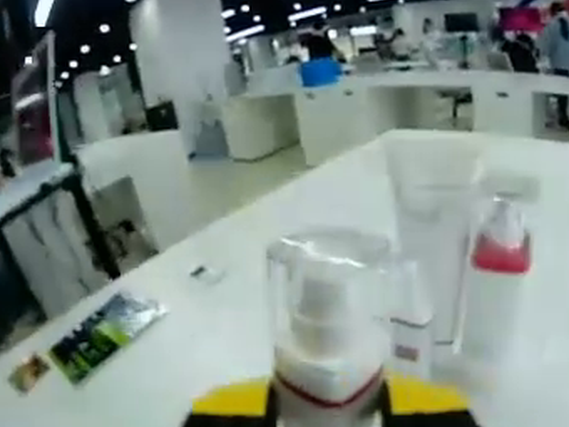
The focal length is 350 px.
Input: Is the point at (516,129) nearer than 800 mm to the camera or not?
Output: No.
Input: Tell me whether the point at (292,91) is closer to the camera than the point at (394,422).
Output: No.
Input: Need depth of the point at (447,397) from the camera. Use millimetres. Number only.
Output: 82
